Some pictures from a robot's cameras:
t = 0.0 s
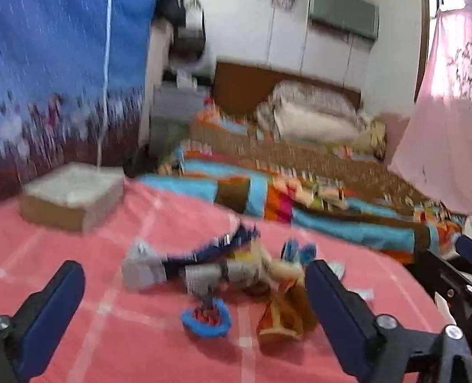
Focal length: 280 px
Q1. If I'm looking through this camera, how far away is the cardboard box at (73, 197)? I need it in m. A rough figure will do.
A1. approximately 0.26m

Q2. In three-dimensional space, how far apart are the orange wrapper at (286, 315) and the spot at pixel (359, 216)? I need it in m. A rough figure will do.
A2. approximately 0.58m

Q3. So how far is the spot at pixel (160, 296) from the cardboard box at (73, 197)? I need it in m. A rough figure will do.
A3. approximately 0.15m

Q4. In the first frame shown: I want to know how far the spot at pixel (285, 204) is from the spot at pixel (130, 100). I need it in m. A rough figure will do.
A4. approximately 1.18m

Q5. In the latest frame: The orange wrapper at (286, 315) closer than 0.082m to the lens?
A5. no

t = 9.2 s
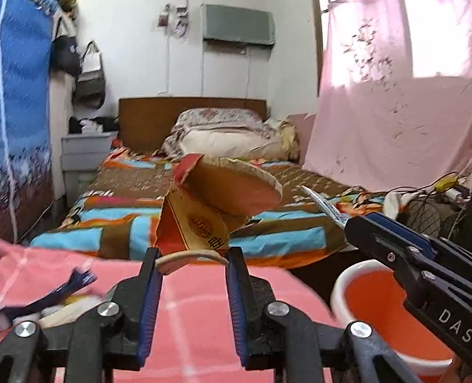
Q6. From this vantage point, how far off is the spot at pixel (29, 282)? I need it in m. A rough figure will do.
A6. approximately 0.26m

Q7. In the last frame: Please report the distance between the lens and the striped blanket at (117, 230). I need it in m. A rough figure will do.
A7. approximately 0.60m

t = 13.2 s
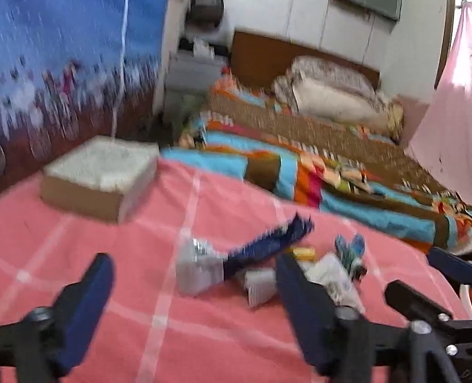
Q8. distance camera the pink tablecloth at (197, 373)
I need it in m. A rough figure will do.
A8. approximately 0.13m

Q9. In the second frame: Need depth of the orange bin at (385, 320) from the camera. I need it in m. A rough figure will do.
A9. approximately 0.43m

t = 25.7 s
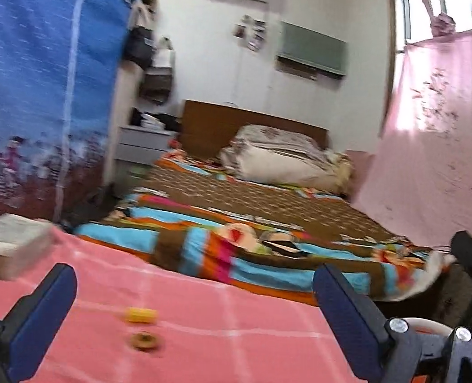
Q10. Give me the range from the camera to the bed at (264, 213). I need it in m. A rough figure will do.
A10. approximately 1.28m

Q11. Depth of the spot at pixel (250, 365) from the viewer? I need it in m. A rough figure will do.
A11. approximately 0.23m

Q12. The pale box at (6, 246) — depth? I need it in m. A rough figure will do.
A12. approximately 0.24m

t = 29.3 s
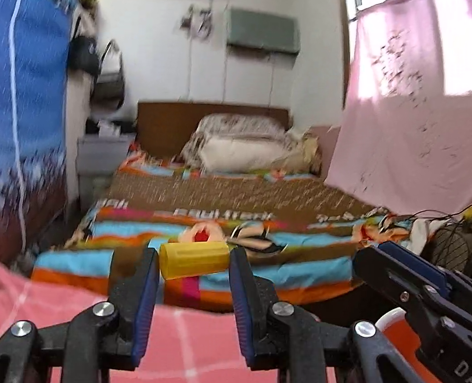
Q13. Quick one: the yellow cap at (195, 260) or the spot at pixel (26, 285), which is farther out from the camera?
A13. the spot at pixel (26, 285)

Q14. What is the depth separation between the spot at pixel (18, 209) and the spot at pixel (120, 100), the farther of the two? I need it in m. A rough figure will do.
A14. approximately 1.35m

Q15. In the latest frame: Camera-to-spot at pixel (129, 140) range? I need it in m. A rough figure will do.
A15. approximately 2.07m

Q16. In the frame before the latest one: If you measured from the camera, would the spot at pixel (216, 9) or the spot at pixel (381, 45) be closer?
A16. the spot at pixel (381, 45)

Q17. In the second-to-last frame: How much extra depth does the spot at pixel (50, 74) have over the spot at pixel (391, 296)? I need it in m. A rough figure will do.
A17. approximately 0.15m

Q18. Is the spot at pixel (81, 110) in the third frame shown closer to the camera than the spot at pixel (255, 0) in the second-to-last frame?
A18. yes

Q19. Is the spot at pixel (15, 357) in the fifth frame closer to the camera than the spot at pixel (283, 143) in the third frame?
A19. yes

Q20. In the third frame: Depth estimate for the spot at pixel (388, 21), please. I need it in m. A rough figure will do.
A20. approximately 2.06m

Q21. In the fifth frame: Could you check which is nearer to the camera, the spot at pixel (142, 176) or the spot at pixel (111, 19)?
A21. the spot at pixel (142, 176)

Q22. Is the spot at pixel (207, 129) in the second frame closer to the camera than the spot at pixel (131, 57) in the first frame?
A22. no

